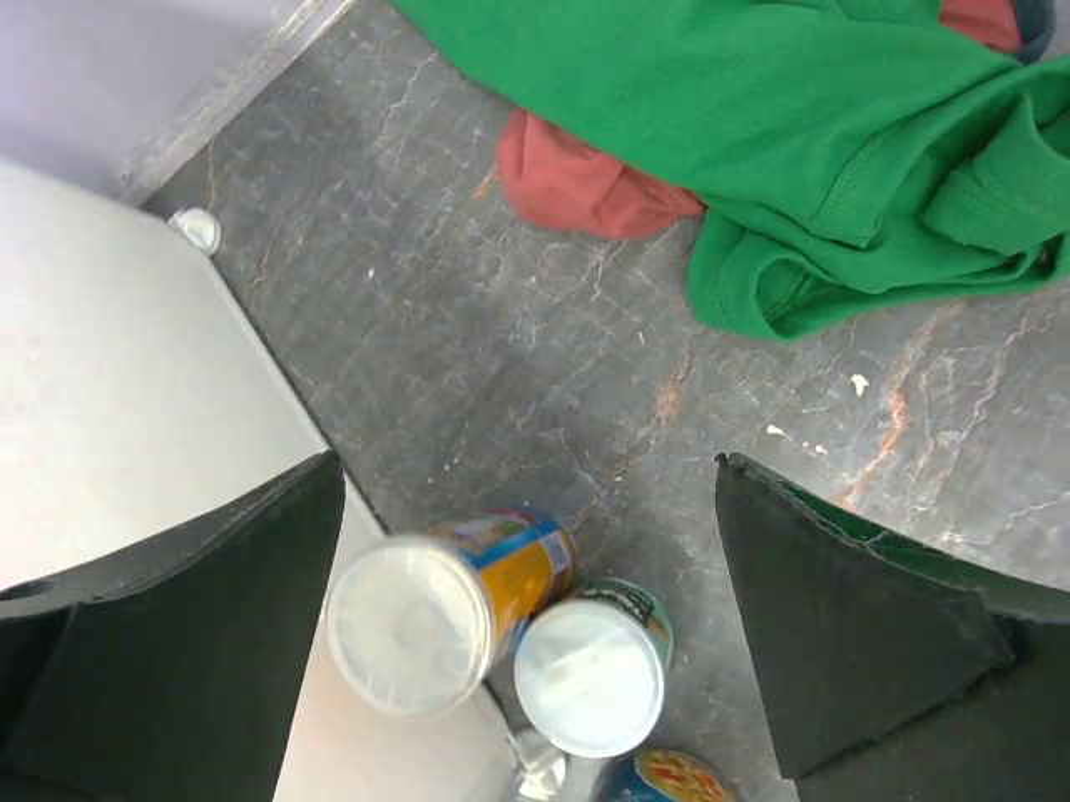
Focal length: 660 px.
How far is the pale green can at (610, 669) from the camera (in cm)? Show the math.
True span: about 6.7 cm
Endpoints: (515, 657), (664, 676)
Span in pixels = sqrt((664 - 515)^2 + (676 - 657)^2) = 150 px
Depth = focal length * true span / span in pixels = 660 * 6.7 / 150 = 29.5 cm
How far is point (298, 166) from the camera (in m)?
0.43
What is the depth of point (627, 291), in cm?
36.4
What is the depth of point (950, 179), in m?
0.28
